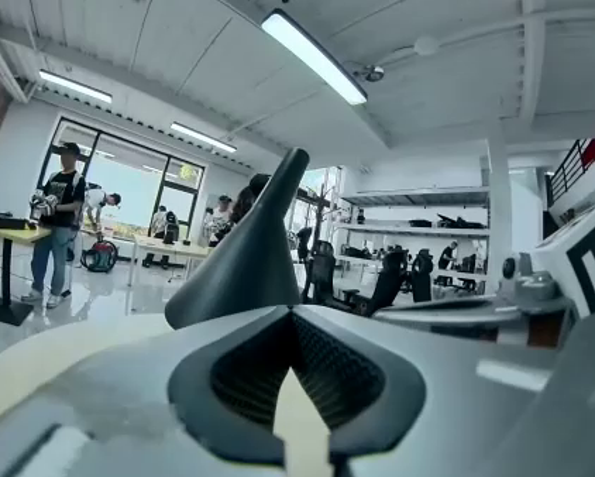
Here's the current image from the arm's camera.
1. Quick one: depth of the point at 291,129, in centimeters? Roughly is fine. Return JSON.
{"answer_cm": 278}
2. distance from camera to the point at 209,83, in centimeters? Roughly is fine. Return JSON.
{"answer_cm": 190}
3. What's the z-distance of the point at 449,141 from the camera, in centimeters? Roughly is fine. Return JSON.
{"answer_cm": 206}
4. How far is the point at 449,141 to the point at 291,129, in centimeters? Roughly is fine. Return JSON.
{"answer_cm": 208}
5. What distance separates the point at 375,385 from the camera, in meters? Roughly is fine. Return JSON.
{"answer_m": 0.08}
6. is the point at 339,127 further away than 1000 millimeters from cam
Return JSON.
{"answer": true}
